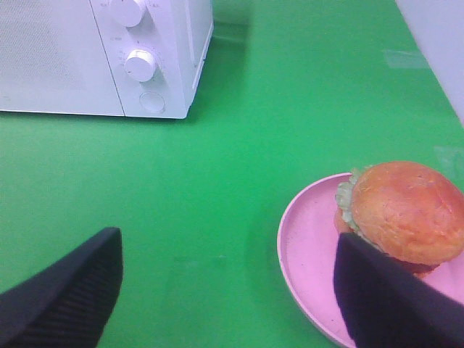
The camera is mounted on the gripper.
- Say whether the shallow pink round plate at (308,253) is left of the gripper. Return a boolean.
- false
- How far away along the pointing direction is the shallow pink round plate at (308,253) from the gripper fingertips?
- 21.9 cm
